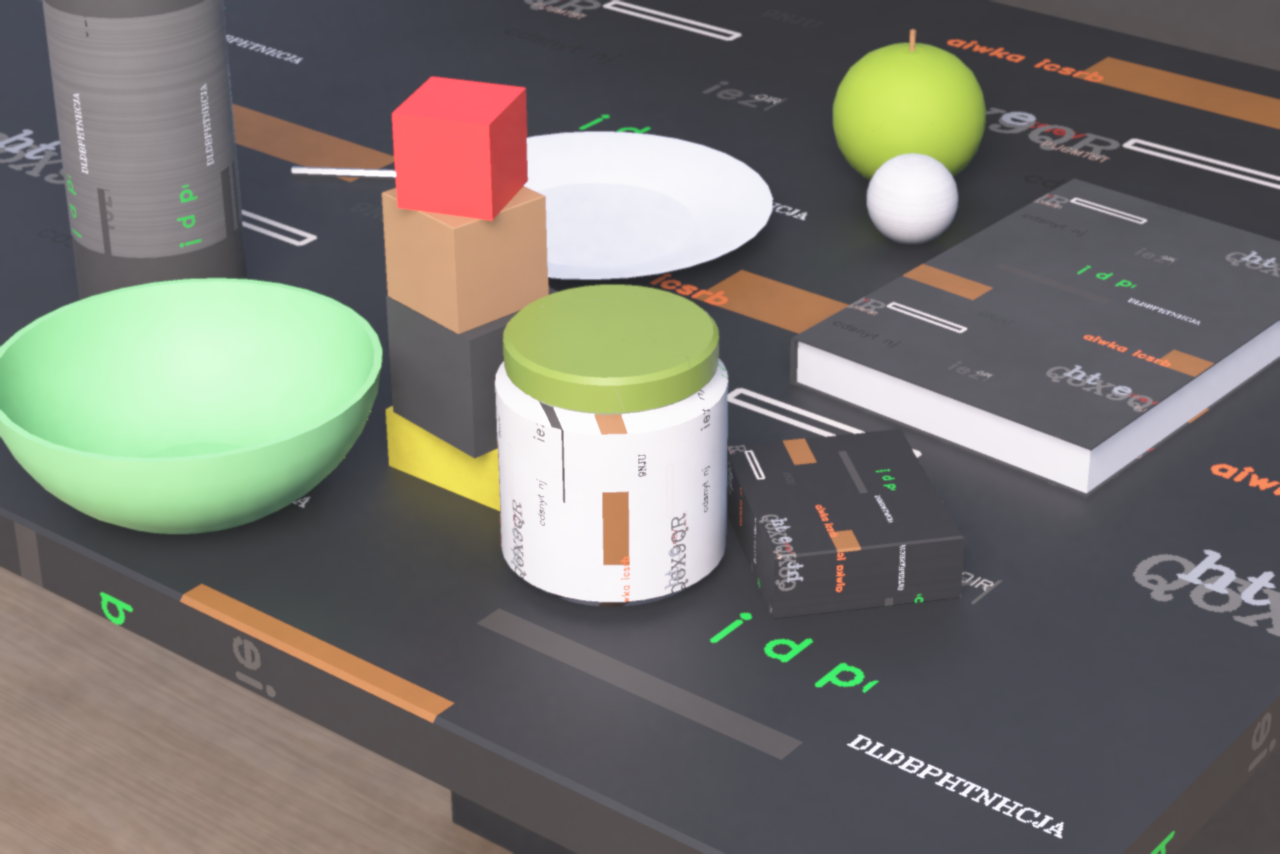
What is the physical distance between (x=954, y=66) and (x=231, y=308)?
1.282ft

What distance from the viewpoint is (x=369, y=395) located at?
1.01 m

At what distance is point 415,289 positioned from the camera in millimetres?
1012

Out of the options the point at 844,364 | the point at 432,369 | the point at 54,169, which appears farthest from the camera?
the point at 54,169

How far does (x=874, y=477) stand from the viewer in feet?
3.29

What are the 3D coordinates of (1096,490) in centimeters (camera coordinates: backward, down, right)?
(-104.6, 2.5, 18.1)

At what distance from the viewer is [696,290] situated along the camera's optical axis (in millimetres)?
1208

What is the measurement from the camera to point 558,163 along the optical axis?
131.1 centimetres

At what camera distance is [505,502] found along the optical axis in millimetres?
979

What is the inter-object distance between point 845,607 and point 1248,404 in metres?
0.24

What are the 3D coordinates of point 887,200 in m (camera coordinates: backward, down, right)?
(-1.226, -0.105, 0.115)

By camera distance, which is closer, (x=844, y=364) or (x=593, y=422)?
(x=593, y=422)

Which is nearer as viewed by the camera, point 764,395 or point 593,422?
point 593,422

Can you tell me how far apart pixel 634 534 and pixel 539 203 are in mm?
138

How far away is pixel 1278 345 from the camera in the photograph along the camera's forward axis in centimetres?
114.0

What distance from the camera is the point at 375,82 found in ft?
4.71

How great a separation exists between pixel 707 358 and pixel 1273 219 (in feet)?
1.43
